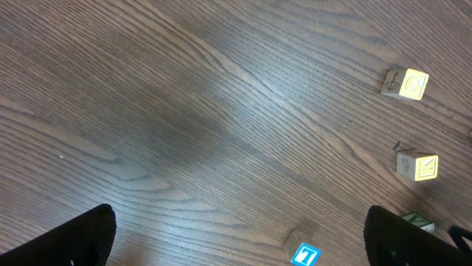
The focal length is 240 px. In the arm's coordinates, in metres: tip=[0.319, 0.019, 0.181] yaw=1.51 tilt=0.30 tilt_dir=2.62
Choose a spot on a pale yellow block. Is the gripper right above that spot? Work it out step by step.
Pale yellow block: pixel (417, 163)
Going straight down, the gripper lands at: (214, 132)
Gap right in the picture ≈ 0.246 m
Gap up in the picture ≈ -0.035 m
Picture right, in the arm's axes = (cos(yaw), sin(yaw)) = (cos(1.51), sin(1.51)) = (0.061, 0.998)
Picture up, in the arm's axes = (-sin(yaw), cos(yaw)) = (-0.998, 0.061)
Move = gap right × picture right + gap up × picture up = 0.246 × (0.061, 0.998) + (-0.035) × (-0.998, 0.061) = (0.050, 0.243) m
Target = tip + move = (0.319, 0.019) + (0.050, 0.243) = (0.369, 0.262) m
Length of the move = √(0.050² + 0.243²) = 0.248 m
Lined up (within 0.02 m)? 0.248 ≥ 0.02, so no
